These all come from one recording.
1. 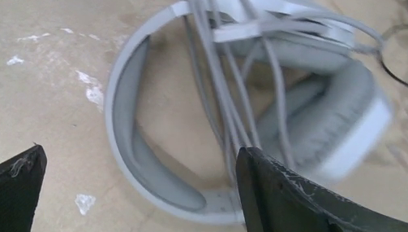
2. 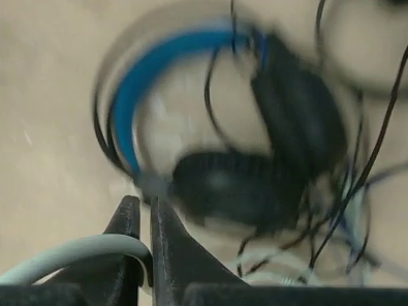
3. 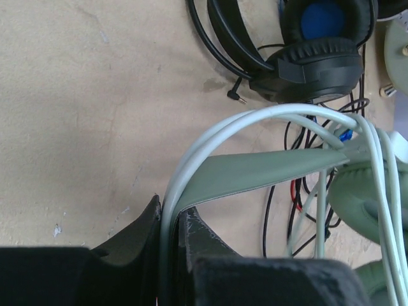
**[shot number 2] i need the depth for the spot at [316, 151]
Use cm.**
33.6

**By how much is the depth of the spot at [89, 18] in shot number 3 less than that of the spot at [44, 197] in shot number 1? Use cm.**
7.9

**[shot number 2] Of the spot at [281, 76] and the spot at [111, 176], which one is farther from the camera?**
spot at [111, 176]

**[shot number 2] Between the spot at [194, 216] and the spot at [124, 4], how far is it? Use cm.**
24.6

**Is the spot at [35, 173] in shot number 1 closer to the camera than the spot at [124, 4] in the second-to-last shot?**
yep

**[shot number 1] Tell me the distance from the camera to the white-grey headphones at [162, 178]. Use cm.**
27.7

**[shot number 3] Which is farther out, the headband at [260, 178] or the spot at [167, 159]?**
spot at [167, 159]

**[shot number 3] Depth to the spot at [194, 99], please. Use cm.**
27.0

